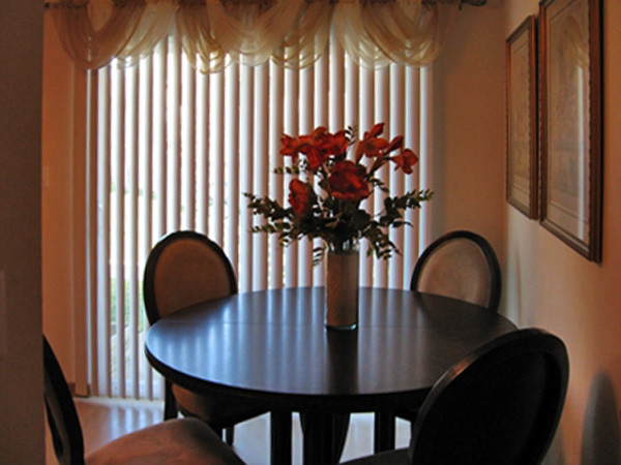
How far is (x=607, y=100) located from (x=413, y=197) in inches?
27.2

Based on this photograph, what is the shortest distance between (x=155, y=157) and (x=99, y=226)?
46 cm

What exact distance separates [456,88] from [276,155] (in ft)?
3.09

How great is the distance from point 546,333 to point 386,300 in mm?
1382

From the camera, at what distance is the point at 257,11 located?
365cm

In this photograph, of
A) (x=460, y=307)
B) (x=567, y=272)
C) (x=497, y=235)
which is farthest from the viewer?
(x=497, y=235)

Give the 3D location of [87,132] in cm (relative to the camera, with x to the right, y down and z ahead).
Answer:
(-113, -51, 383)

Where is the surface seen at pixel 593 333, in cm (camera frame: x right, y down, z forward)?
(75, 27, 199)

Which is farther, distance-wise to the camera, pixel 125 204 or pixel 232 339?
pixel 125 204

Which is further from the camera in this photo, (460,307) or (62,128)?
(62,128)

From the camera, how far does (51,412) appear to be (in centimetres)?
196

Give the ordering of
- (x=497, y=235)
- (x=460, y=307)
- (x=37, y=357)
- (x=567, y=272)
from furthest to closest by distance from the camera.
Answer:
1. (x=497, y=235)
2. (x=460, y=307)
3. (x=567, y=272)
4. (x=37, y=357)

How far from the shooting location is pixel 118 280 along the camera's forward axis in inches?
153

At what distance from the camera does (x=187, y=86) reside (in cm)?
379

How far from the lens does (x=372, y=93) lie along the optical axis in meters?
3.68

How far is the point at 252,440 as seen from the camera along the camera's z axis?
350 centimetres

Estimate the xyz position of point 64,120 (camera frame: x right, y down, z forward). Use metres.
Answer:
(-1.25, -0.57, 3.84)

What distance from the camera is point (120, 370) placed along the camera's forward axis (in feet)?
12.9

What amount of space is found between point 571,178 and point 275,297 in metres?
1.27

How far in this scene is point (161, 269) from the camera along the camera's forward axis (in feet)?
9.87

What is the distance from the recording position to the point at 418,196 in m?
2.36

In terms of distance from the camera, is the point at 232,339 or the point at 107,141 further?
the point at 107,141

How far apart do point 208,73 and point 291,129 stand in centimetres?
48
